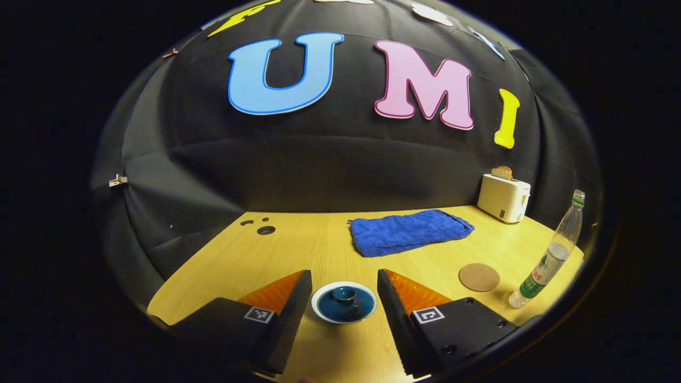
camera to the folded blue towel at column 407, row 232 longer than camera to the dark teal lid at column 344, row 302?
yes
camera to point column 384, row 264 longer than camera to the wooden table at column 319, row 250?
no
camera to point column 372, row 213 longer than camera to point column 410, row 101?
yes
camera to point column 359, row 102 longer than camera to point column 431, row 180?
no
